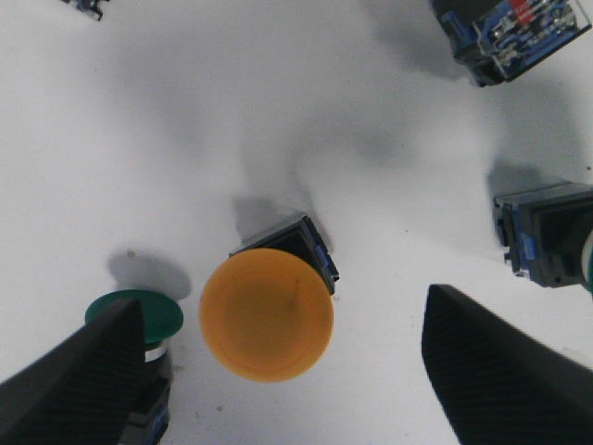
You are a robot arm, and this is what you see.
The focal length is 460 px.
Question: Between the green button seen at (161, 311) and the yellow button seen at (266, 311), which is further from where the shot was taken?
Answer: green button

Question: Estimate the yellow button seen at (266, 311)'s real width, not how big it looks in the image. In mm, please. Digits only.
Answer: 38

